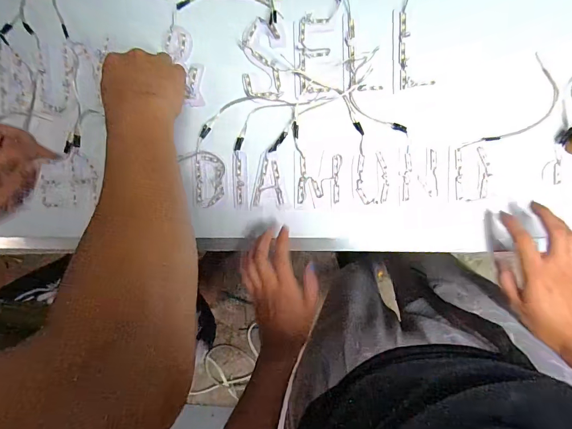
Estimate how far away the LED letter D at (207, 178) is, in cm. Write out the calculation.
Edges: (207, 151), (207, 207)
True span ≈ 8.1 cm
Span in the image = 207 - 151 = 56 px
Focal length ≈ 360 px
Depth = focal length × true span / span in the image = 360 × 8.1 / 56 = 52.1 cm
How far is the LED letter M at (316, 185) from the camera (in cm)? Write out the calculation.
Edges: (323, 151), (323, 204)
True span ≈ 7.2 cm
Span in the image = 204 - 151 = 53 px
Depth = focal length × true span / span in the image = 360 × 7.2 / 53 = 48.9 cm
